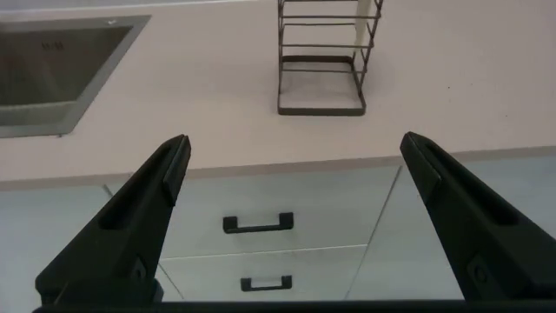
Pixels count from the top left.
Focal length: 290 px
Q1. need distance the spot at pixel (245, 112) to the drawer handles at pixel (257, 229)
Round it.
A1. 6 in

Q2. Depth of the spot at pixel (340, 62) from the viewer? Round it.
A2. 19 in

